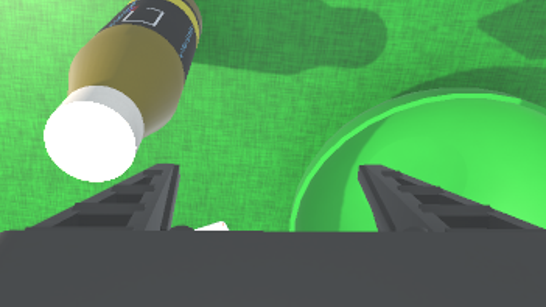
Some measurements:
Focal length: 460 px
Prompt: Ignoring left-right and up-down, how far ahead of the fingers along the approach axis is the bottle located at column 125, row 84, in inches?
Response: 2.0 inches.

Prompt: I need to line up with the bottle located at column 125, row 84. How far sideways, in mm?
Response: 47 millimetres left.

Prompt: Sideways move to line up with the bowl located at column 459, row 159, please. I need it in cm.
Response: 14.7 centimetres right.

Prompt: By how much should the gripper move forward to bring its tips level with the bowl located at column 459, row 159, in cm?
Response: 17.2 centimetres.

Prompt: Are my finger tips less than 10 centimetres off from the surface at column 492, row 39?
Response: No.

